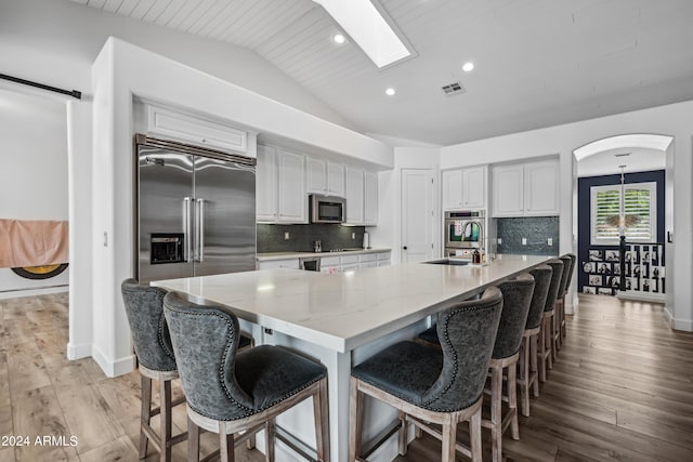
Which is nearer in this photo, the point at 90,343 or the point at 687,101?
the point at 90,343

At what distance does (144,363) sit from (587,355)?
12.0ft

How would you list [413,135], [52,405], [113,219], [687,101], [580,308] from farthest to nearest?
[413,135] → [580,308] → [687,101] → [113,219] → [52,405]

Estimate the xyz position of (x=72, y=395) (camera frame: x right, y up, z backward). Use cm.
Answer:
(-196, -117, -229)

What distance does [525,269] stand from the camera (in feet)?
8.86

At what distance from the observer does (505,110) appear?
190 inches

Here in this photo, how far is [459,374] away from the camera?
42.9 inches

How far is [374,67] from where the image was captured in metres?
4.39

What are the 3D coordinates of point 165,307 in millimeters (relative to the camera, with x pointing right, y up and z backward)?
(-611, -259, -1084)

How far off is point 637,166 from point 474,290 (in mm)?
7443

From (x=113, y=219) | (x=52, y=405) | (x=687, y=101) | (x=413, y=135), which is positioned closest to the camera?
(x=52, y=405)

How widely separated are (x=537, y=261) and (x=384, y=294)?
257 cm

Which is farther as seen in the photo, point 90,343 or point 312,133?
point 312,133

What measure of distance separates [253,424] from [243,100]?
3271 mm

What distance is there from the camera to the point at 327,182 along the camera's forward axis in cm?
508

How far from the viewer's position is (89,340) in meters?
3.05

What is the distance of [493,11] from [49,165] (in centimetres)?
745

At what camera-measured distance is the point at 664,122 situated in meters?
4.02

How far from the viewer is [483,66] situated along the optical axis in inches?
159

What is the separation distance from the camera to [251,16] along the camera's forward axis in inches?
147

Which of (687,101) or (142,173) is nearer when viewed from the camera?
(142,173)

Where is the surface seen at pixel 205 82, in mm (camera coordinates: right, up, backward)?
(-1382, 1451, -3146)

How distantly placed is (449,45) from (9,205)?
746 centimetres
